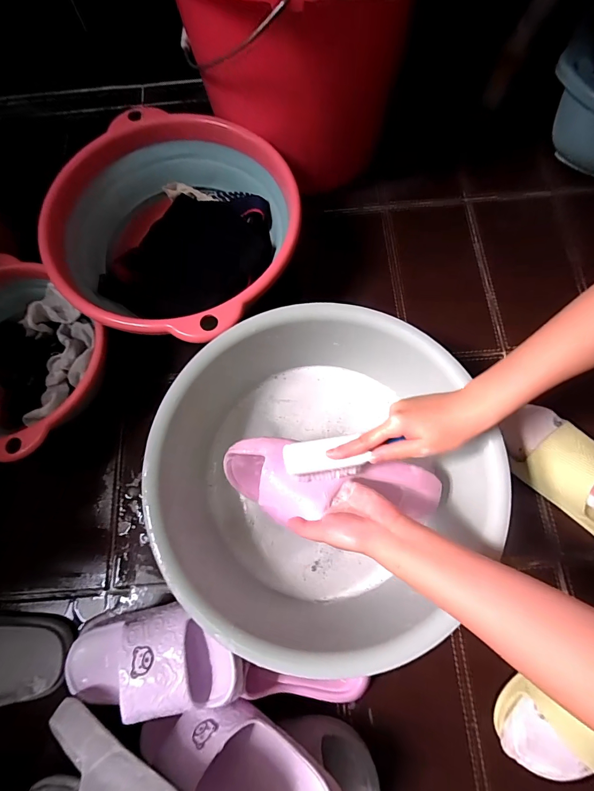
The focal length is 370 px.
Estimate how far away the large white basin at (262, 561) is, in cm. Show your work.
Edge pixels: (325, 304), (325, 679)
Physical span across the line of sight: about 46.6 cm
Apparent span = 679 - 304 = 375 px
Distance = focal length * physical span / apparent span = 370 * 46.6 / 375 = 46.0 cm
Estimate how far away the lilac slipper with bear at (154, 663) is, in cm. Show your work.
Edge pixels: (69, 693), (241, 659)
Physical span across the line of sight: about 19.7 cm
Apparent span = sqrt((241 - 69)^2 + (693 - 659)^2) = 175 px
Distance = focal length * physical span / apparent span = 370 * 19.7 / 175 = 41.7 cm
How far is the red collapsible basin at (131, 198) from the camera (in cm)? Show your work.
Edge pixels: (37, 228), (300, 228)
Physical span across the line of sight: about 40.2 cm
Apparent span = 300 - 37 = 263 px
Distance = focal length * physical span / apparent span = 370 * 40.2 / 263 = 56.6 cm
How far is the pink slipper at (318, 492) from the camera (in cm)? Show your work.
Edge pixels: (223, 467), (436, 509)
Physical span across the line of sight: about 25.7 cm
Apparent span = sqrt((436 - 223)^2 + (509 - 467)^2) = 217 px
Distance = focal length * physical span / apparent span = 370 * 25.7 / 217 = 43.8 cm
